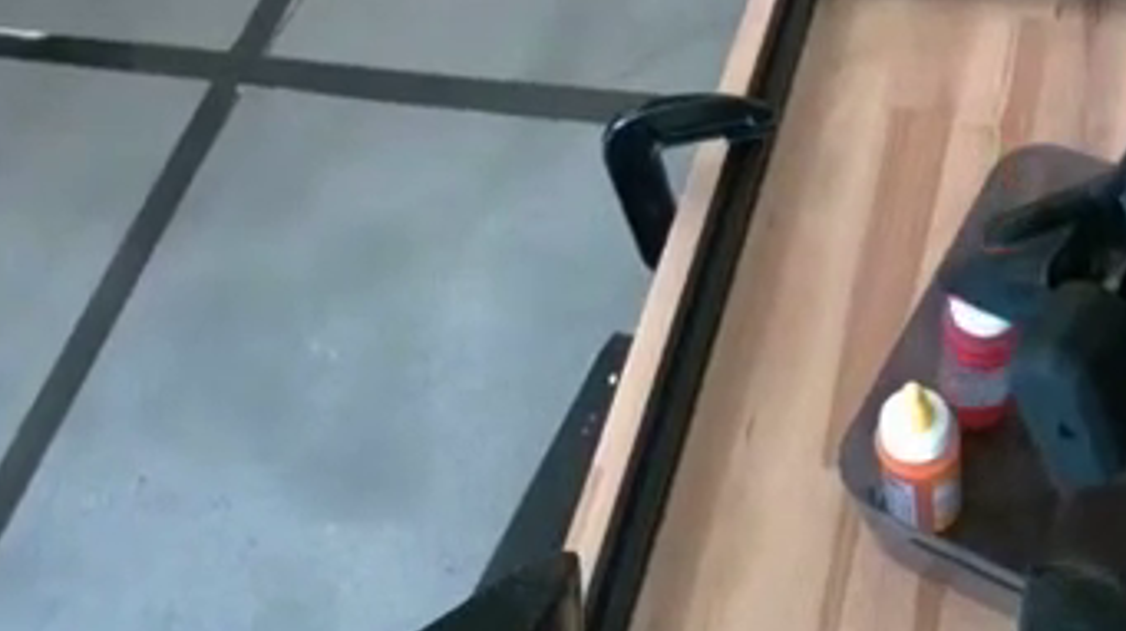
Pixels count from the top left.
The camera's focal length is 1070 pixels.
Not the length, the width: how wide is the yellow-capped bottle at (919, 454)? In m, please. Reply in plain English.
It measures about 0.034 m.
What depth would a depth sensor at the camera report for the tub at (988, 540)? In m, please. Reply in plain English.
0.479 m or so.
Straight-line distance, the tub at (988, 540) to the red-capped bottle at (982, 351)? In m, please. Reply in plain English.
Approximately 0.085 m.
